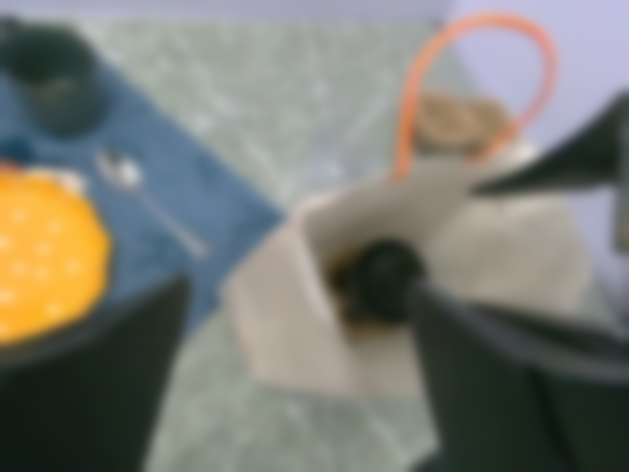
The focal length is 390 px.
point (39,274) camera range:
383 millimeters
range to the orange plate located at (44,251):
392 millimeters
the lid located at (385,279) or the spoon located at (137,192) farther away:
The spoon
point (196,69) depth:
567 millimeters
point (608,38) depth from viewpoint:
615 millimeters
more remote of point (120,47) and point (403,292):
Point (120,47)
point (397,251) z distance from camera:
401 millimeters
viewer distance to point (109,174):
443 millimeters
